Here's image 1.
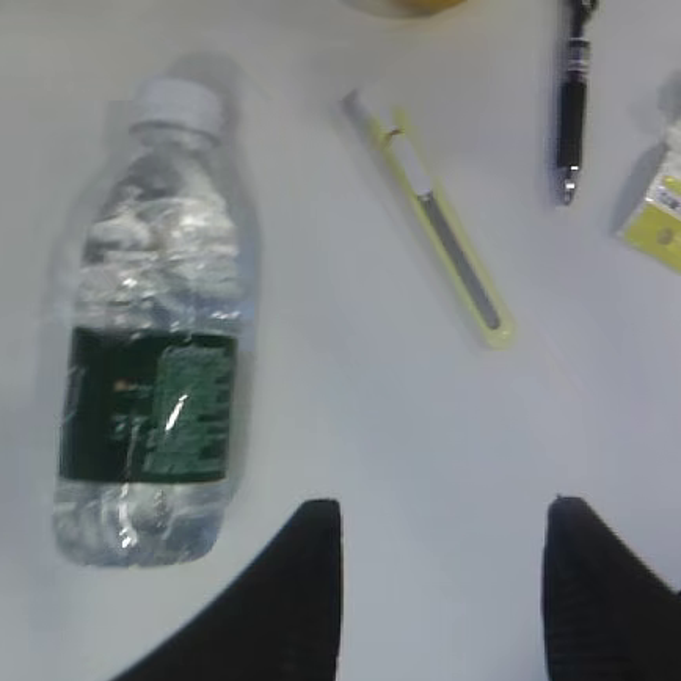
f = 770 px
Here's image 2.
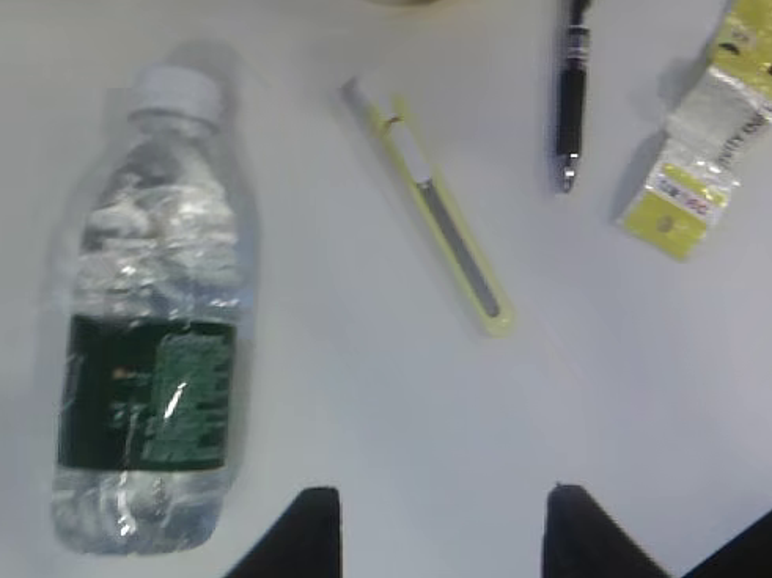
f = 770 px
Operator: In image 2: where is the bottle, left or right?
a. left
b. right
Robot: a
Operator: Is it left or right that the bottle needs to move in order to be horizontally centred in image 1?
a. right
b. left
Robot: a
